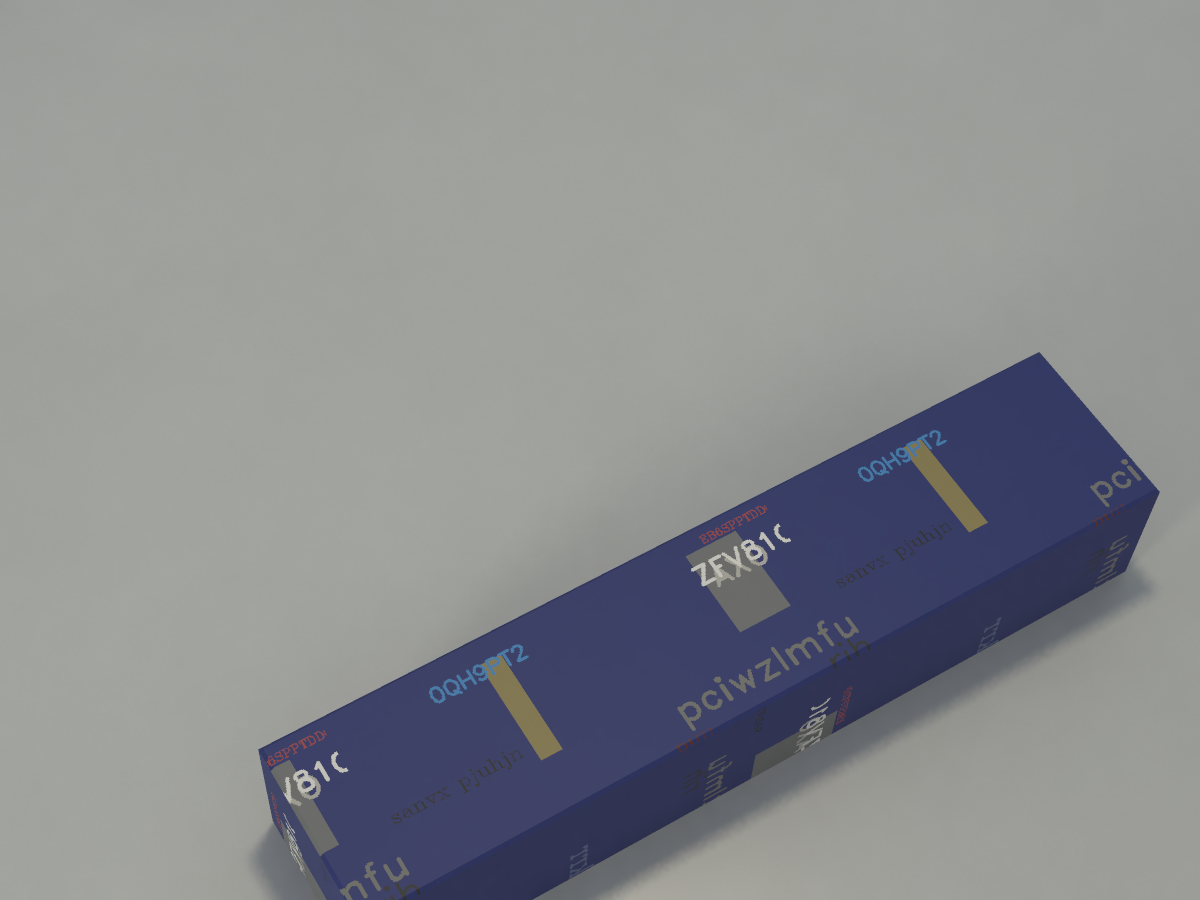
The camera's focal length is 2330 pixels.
Measured from the camera, the spot at <184, 361> sits behind the box at pixel <712, 653> by 0.079 metres.
The z-distance from the camera to the spot at <928, 286> is 0.571 metres.
In this photo, of the spot at <1128, 525> and the spot at <526, 180>, the more distant one is the spot at <526, 180>.
The camera sees the spot at <840, 515> at a depth of 0.492 metres.
The spot at <25, 234> appears at a camera distance of 0.571 metres.
From the viewpoint of this photo, the spot at <180, 650> is 0.509 metres away.
